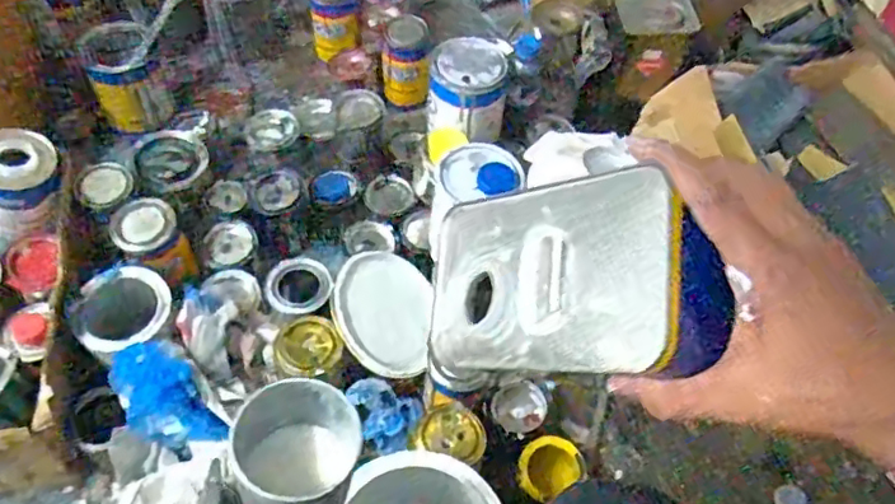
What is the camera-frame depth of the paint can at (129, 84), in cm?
102.8
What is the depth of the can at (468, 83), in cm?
95.5
